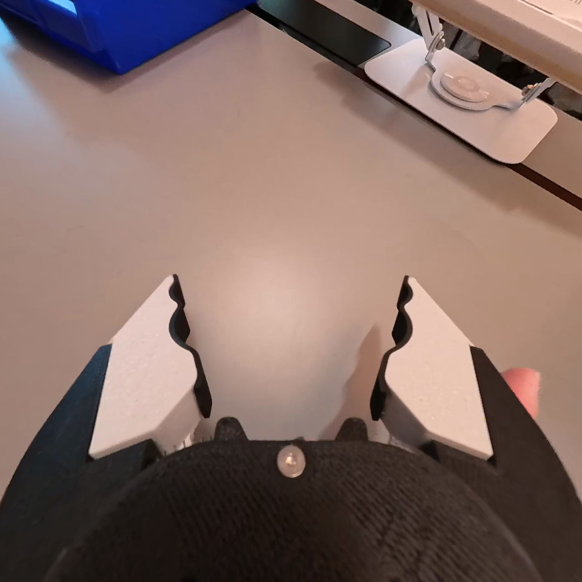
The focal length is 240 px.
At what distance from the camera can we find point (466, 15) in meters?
0.194

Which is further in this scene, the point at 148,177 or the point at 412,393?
the point at 148,177

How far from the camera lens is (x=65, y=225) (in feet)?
0.607

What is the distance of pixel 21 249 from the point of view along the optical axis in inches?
6.83

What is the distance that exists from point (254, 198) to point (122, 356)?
6.83 inches

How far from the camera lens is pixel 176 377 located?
2.79 inches

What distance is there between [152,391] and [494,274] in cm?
26.2

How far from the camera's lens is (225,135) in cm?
24.3

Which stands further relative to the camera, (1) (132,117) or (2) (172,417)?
(1) (132,117)

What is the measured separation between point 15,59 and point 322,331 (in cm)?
41.4

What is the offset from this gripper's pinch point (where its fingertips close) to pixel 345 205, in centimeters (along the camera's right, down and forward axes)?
(5.0, -6.5, 7.2)

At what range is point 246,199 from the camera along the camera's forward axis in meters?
0.215

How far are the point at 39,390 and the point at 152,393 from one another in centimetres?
13.5

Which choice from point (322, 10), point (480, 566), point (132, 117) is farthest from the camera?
point (322, 10)

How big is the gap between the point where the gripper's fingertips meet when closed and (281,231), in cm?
6.4

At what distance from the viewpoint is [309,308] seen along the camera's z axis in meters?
0.181

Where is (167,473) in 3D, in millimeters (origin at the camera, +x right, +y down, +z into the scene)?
(-24, 35, 48)

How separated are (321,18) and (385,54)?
0.120m

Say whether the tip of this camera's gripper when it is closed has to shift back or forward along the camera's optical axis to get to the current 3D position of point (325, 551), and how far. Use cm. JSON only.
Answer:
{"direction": "back", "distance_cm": 11.4}

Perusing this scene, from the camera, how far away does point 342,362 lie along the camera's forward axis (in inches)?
6.59

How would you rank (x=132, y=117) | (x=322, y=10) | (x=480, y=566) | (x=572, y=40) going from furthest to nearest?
(x=322, y=10)
(x=132, y=117)
(x=572, y=40)
(x=480, y=566)

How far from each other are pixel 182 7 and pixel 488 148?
37.8cm

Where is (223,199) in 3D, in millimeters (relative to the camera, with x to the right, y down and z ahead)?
(-59, -79, 211)

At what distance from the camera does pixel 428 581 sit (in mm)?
37

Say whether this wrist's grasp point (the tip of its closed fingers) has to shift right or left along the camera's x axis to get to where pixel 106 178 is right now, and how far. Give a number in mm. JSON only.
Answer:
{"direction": "left", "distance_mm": 156}

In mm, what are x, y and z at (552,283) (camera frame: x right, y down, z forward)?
(229, -7, 214)

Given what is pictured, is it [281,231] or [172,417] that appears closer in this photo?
[172,417]
